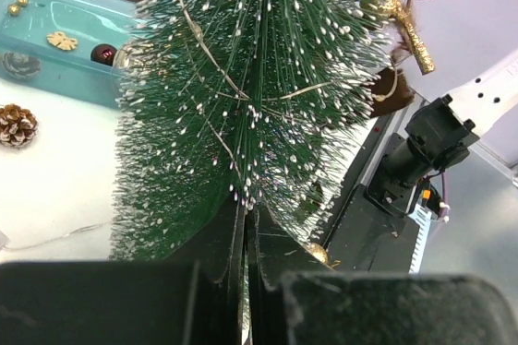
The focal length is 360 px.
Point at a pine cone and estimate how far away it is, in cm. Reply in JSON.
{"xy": [11, 123], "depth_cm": 35.5}
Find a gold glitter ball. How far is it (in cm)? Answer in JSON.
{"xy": [13, 9], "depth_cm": 47.4}
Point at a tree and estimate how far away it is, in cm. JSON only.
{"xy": [258, 52], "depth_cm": 11.7}
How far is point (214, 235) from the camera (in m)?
0.094
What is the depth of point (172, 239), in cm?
15.1
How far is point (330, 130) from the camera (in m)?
0.132
